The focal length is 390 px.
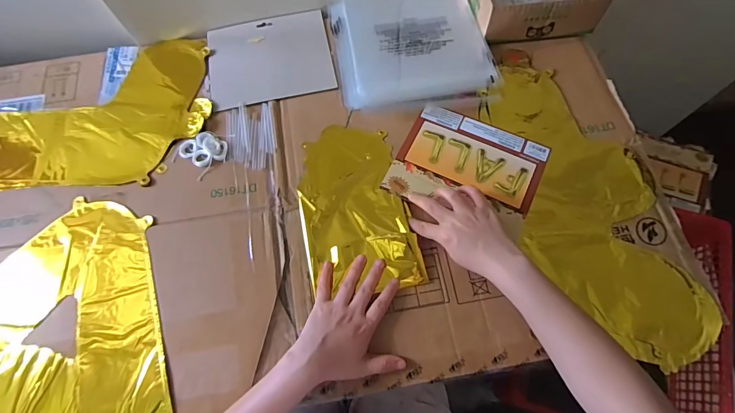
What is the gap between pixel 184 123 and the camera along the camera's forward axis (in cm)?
59.1

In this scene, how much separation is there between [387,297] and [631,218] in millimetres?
345

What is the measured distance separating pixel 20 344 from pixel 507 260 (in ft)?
2.02

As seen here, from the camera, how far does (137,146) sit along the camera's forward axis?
1.905 feet

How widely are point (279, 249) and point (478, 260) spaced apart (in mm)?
258

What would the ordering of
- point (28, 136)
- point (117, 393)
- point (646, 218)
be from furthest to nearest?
point (28, 136) → point (646, 218) → point (117, 393)

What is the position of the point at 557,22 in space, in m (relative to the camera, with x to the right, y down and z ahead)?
(0.292, -0.282, 0.595)

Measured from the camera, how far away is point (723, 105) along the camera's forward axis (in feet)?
3.80

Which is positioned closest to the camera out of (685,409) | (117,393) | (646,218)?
(117,393)

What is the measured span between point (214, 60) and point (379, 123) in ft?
0.97

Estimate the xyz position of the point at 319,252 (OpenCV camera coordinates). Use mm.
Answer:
(-64, 61, 519)

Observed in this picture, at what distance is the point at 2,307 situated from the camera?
1.662 ft

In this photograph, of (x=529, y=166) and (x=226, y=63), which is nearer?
(x=529, y=166)

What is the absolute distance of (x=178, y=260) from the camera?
1.718ft

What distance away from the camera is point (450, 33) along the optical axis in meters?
0.62

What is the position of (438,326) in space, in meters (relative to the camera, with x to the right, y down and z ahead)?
(0.088, 0.150, 0.487)

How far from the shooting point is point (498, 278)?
44.5 centimetres

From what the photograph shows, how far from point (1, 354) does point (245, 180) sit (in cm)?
37.6

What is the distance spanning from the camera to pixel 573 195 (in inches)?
21.15

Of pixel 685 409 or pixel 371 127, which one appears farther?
pixel 685 409

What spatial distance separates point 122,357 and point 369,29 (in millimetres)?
581

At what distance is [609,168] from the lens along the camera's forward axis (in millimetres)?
537
